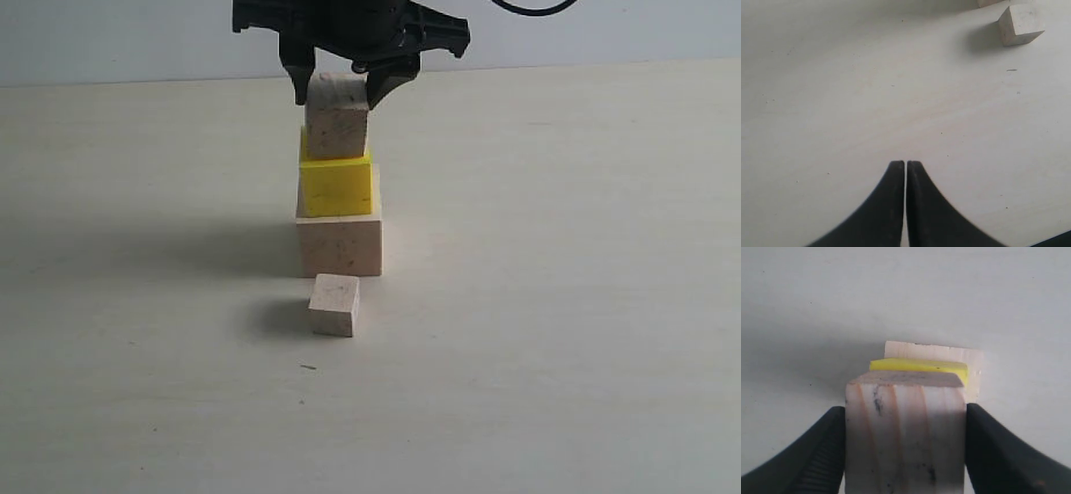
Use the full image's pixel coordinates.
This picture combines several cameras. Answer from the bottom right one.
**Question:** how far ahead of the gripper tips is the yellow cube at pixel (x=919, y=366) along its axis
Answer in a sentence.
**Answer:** In the pointing direction, the distance still to close between the jaws and the yellow cube at pixel (x=919, y=366) is 5.4 cm.

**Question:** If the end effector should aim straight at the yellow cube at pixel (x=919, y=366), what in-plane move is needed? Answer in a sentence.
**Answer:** The lateral and vertical move bringing the gripper in line with the yellow cube at pixel (x=919, y=366) is 1.0 cm to the right and 0.5 cm up.

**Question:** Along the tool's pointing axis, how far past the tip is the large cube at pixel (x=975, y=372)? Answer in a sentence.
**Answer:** The forward distance from the fingertips along the approach axis to the large cube at pixel (x=975, y=372) is 9.4 cm.

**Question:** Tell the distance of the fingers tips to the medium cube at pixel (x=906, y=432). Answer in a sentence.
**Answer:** The Euclidean distance from the gripper fingertips to the medium cube at pixel (x=906, y=432) is 1.0 cm.

